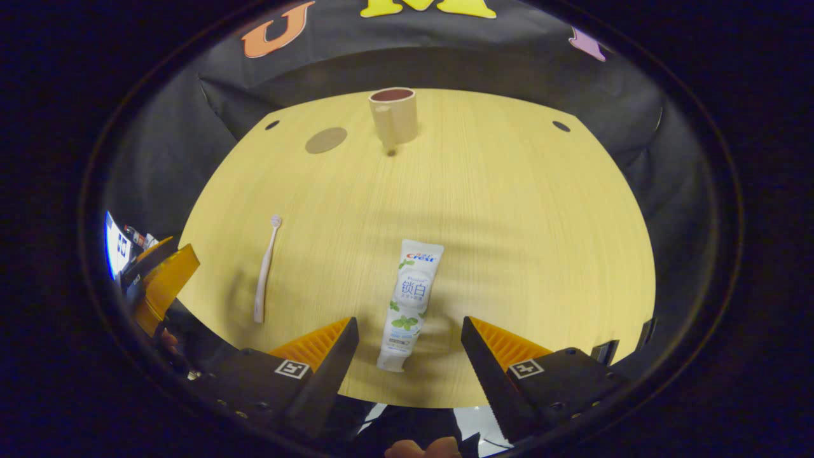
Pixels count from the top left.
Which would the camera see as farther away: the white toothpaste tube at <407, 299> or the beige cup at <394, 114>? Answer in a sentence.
Between the white toothpaste tube at <407, 299> and the beige cup at <394, 114>, the object deeper in the scene is the beige cup.

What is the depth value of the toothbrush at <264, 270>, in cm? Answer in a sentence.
From the lens, the toothbrush at <264, 270> is about 22.6 cm away.

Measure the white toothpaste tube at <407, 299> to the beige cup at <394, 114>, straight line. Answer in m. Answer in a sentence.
The 3D distance between the white toothpaste tube at <407, 299> and the beige cup at <394, 114> comes to 0.304 m.

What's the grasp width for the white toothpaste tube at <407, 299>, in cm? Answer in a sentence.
Side to side, the width of the white toothpaste tube at <407, 299> is about 3.6 cm.

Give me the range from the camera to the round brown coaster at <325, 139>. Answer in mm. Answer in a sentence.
Looking through the camera, the round brown coaster at <325, 139> is about 352 mm away.

